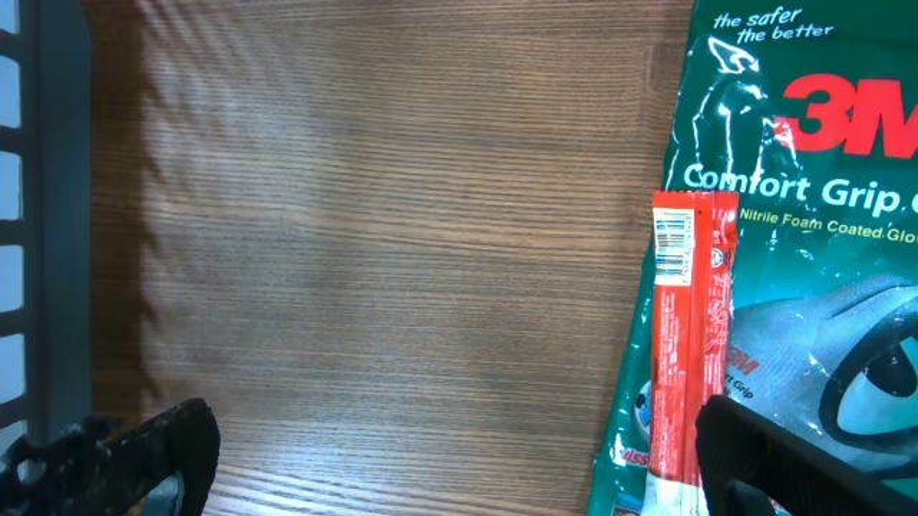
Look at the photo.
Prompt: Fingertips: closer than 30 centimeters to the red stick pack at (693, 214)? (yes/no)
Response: Yes.

